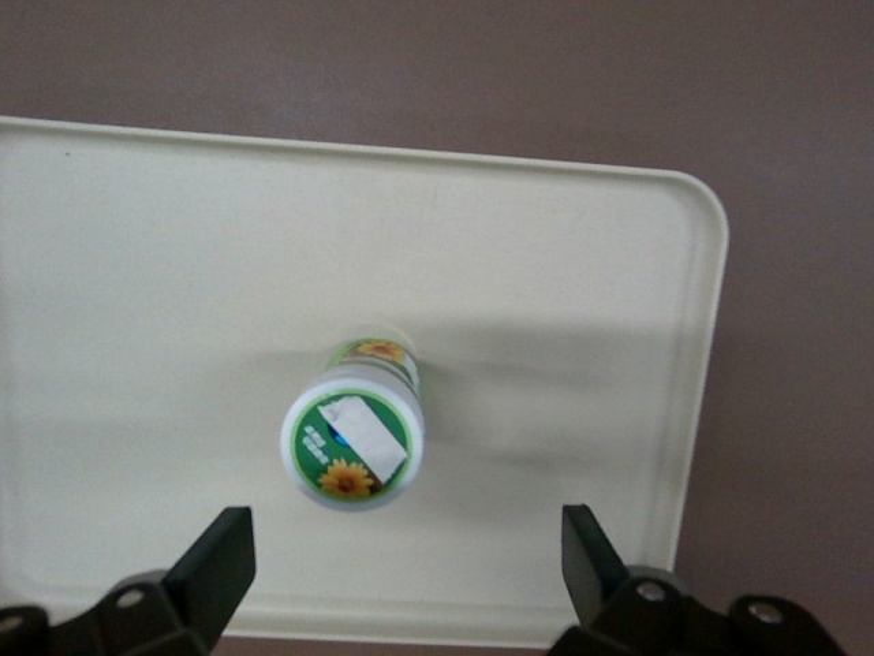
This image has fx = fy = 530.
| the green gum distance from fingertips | 5 centimetres |
